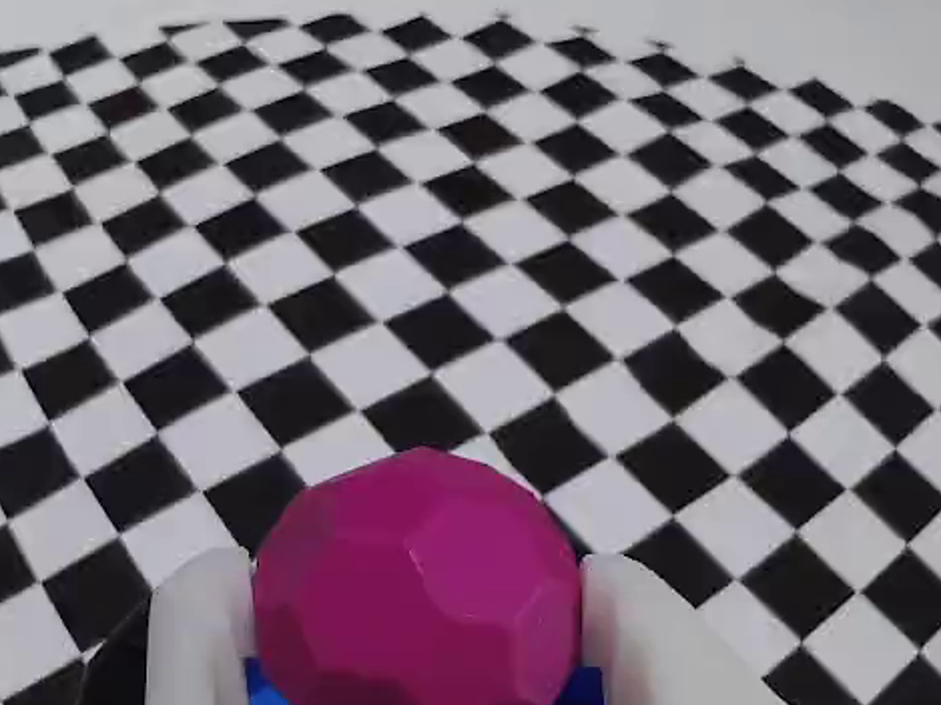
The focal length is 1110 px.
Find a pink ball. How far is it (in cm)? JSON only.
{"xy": [420, 585], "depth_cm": 11.0}
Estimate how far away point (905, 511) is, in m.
0.239
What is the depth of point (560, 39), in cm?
36.1
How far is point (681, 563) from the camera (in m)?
0.225
